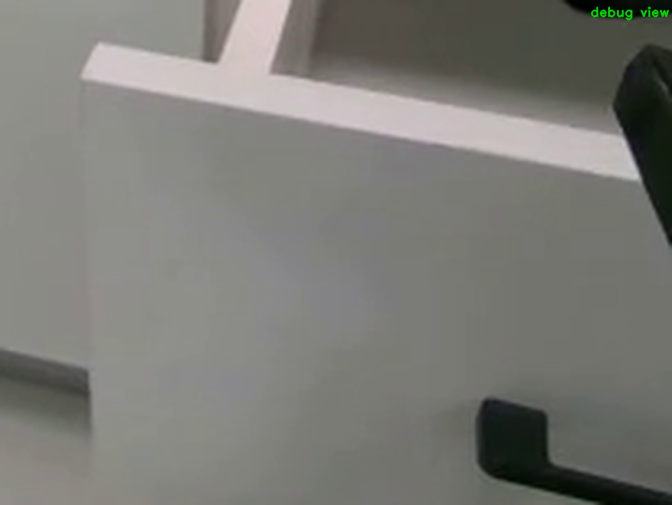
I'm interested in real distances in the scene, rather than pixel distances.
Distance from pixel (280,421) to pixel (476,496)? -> 3 in.
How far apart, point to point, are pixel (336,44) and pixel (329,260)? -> 12 in.
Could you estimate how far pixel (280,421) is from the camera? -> 14 in.
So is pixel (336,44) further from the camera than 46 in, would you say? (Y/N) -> N.
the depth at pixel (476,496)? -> 15 in.
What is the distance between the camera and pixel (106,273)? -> 13 in.
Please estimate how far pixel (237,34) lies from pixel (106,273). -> 4 in.
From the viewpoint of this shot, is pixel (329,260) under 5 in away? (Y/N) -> N.
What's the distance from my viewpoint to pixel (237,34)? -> 14 in.
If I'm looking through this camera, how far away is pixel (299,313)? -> 13 in.
